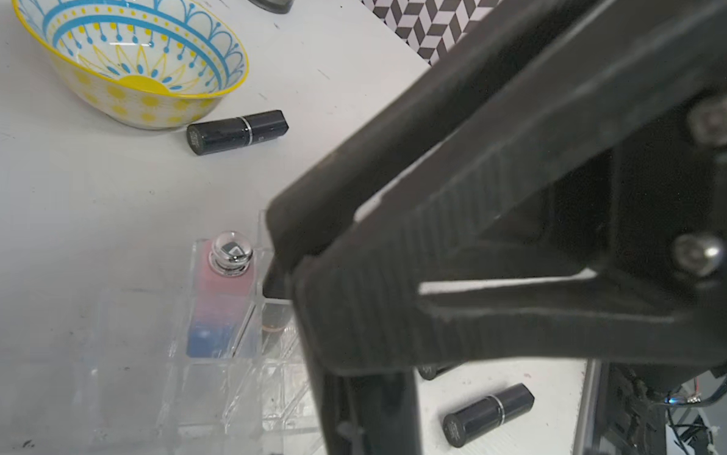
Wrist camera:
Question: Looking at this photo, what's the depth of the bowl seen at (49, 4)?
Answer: 28 centimetres.

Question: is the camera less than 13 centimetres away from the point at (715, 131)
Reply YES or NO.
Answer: YES.

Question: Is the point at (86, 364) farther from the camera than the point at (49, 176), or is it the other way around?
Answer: The point at (49, 176).

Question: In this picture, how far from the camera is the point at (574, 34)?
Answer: 6 centimetres.

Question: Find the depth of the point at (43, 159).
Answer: 26 centimetres.

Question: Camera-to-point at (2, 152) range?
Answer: 26 centimetres.

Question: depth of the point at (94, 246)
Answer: 24 centimetres.

